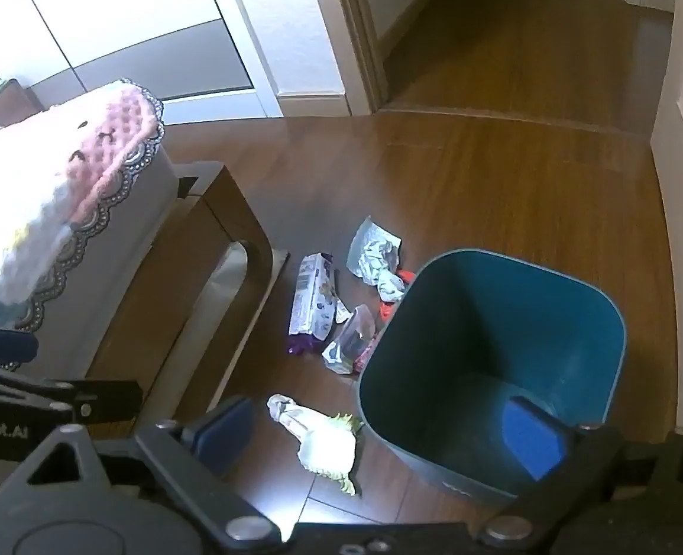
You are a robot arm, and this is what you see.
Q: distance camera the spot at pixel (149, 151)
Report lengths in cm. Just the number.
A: 53.9
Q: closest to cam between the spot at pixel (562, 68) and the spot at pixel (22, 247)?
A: spot at pixel (22, 247)
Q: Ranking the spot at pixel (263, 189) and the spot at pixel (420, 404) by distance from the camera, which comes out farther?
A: spot at pixel (263, 189)
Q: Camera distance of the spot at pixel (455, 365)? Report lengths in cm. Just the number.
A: 60.5
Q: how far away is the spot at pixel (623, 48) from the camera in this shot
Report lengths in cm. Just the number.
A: 112.5
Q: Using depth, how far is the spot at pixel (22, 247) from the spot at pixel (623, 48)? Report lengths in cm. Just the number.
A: 161.3
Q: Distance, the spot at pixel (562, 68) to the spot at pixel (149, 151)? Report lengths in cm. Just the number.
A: 115.4
